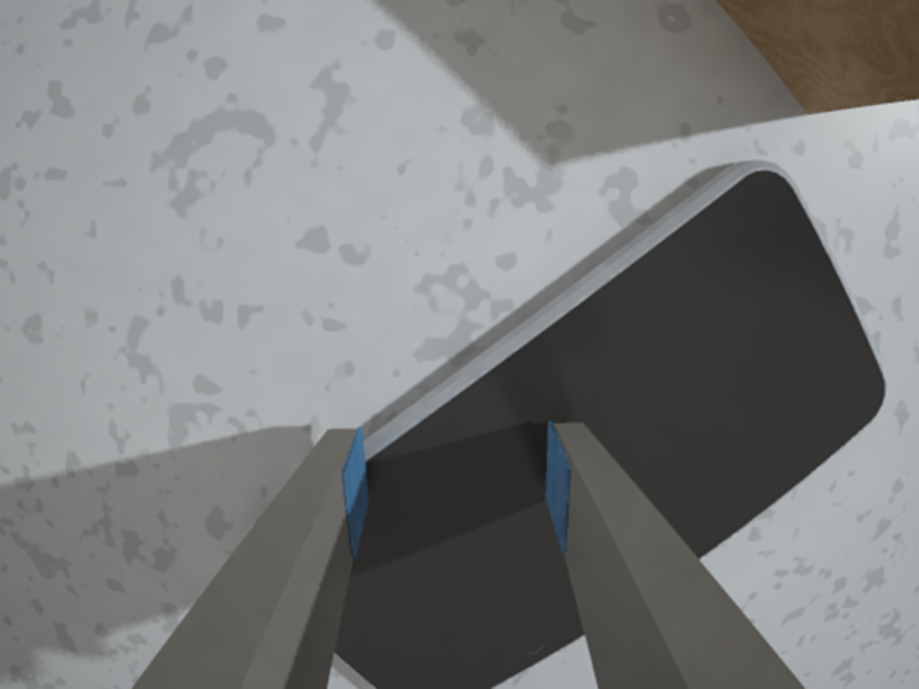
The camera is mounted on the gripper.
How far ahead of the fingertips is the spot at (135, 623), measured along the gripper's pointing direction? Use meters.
0.009
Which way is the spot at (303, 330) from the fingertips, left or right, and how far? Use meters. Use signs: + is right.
-0.031
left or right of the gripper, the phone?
right
